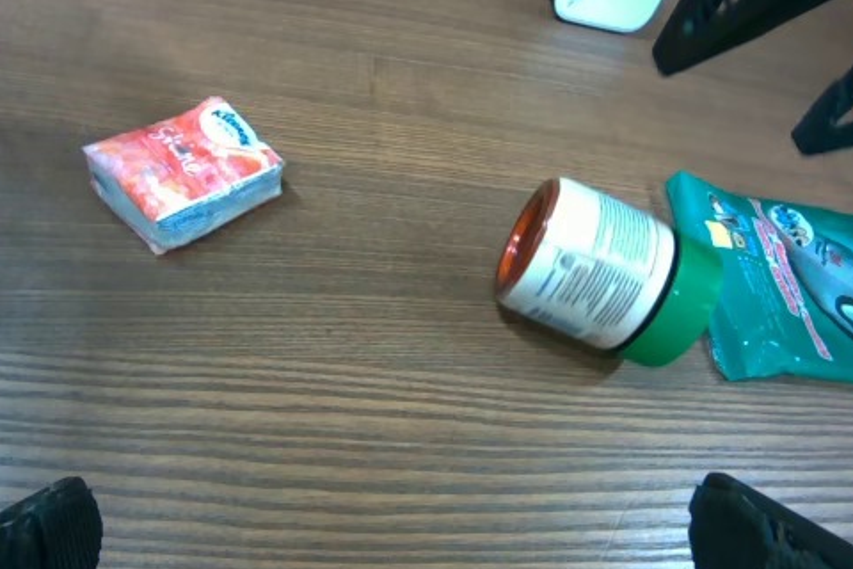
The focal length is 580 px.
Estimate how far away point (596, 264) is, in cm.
25.0
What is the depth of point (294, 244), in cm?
28.2
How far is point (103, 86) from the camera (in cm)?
30.3
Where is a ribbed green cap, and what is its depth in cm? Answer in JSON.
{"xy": [677, 322], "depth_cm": 25.6}
